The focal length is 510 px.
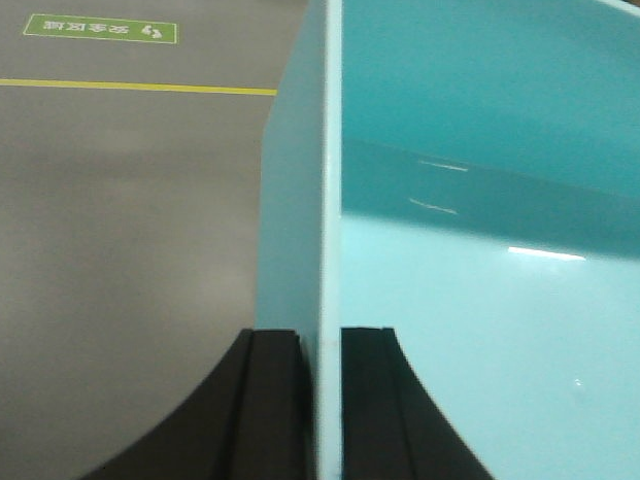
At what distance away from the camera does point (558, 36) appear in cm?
21.2

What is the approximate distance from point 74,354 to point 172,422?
1.367 meters

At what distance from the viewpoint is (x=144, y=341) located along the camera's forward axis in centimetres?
135.0

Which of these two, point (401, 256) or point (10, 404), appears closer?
point (401, 256)

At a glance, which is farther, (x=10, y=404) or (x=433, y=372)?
(x=10, y=404)

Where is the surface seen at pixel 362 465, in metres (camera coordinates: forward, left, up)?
(0.076, -0.006, -0.032)

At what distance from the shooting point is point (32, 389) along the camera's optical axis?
1.243m

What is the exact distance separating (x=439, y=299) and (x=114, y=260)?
1.301m

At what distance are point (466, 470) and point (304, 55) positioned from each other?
14.7cm

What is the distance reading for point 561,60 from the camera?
0.224 meters

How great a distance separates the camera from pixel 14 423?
3.934 feet

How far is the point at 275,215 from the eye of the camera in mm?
194

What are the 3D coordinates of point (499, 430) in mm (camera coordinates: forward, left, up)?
(222, -75, -80)

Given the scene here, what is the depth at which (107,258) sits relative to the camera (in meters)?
1.364

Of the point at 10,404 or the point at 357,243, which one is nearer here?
the point at 357,243

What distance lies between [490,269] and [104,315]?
1.274 metres

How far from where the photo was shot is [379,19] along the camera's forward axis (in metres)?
0.196
